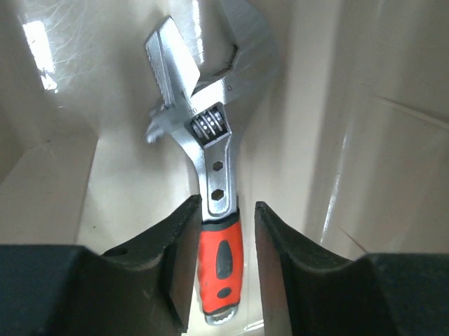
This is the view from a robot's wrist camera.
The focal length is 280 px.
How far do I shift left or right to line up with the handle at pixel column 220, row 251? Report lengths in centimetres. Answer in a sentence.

I'd say 0.5 cm left.

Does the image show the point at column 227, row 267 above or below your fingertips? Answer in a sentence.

The point at column 227, row 267 appears below the fingertips in the image.

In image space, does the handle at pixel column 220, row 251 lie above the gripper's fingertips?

No.

